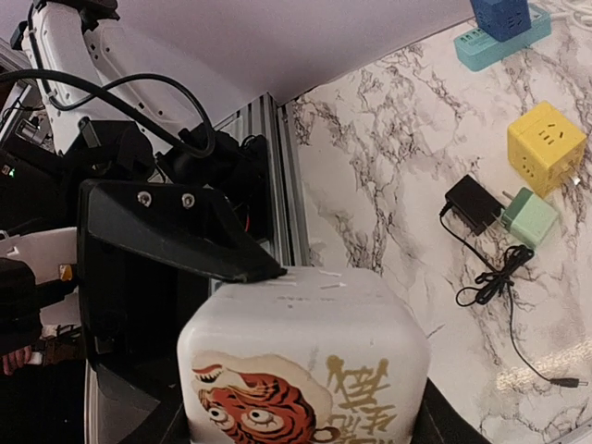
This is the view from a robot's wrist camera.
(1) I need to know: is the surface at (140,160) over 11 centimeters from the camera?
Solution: Yes.
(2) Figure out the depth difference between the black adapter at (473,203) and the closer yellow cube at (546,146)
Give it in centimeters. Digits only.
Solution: 5.8
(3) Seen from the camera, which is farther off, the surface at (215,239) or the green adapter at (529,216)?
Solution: green adapter at (529,216)
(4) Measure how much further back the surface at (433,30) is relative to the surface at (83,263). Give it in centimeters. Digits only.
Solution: 36.3
